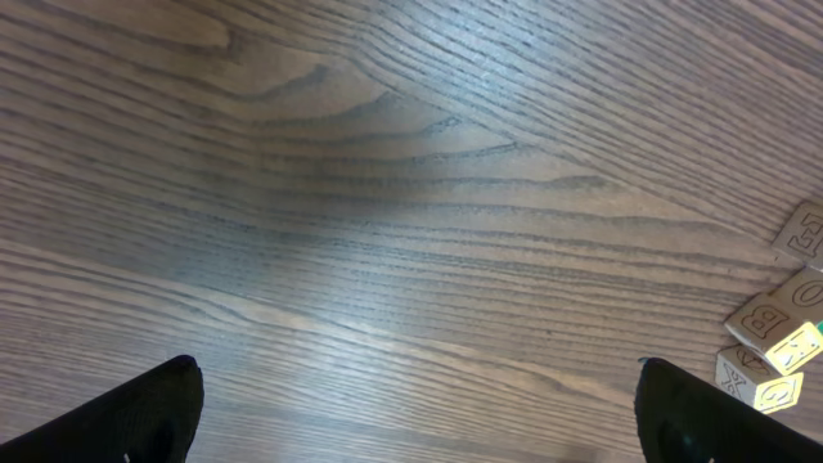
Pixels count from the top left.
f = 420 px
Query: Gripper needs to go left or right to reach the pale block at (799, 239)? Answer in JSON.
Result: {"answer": "right"}
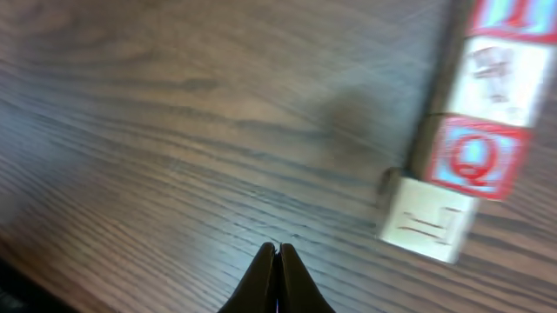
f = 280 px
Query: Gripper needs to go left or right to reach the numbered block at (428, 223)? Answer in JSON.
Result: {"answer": "right"}
